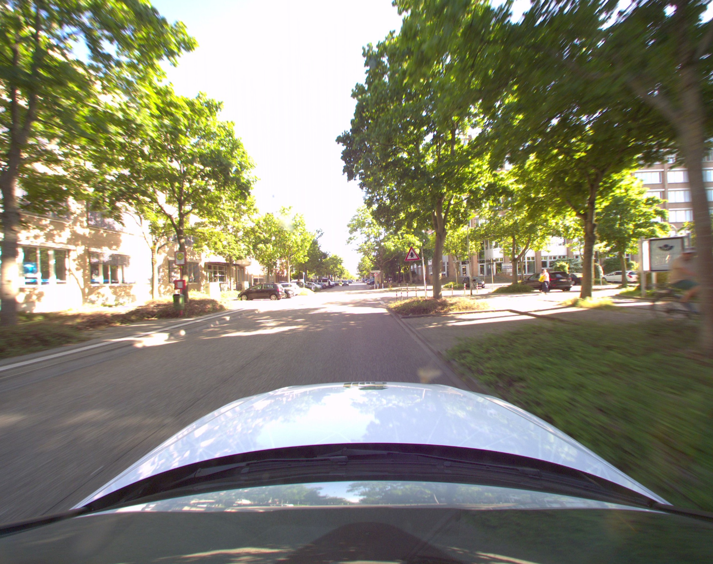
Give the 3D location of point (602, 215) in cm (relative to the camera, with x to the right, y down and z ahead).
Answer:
(1911, -506, 2111)

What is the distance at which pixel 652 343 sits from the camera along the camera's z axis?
352 cm

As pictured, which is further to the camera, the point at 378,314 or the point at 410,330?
the point at 378,314

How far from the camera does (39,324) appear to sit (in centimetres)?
698

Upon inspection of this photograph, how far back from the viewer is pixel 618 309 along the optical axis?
8.32 meters

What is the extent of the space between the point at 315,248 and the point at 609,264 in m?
46.2

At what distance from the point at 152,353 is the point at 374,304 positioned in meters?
11.5

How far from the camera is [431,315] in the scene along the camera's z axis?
10.4 metres

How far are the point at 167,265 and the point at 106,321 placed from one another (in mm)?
18566

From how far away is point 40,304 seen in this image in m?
15.4

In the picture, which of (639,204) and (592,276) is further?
(639,204)

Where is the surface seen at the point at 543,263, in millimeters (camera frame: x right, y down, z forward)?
(34911, -3232, 51138)

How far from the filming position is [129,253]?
21.3 metres

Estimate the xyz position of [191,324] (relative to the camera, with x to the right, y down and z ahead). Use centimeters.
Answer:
(-646, 166, 1012)

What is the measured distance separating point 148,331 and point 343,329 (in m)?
6.54

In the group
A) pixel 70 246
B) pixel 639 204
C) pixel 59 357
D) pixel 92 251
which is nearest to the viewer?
pixel 59 357

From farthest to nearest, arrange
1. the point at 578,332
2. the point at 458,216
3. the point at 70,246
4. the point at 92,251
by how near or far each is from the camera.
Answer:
the point at 92,251 > the point at 70,246 > the point at 458,216 > the point at 578,332

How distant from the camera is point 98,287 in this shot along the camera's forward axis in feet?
62.1

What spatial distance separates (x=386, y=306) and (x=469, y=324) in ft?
24.8

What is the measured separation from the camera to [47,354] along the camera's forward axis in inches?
238

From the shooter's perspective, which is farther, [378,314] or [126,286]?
[126,286]

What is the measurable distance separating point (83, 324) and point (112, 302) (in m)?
13.3

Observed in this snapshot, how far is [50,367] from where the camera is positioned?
5179mm
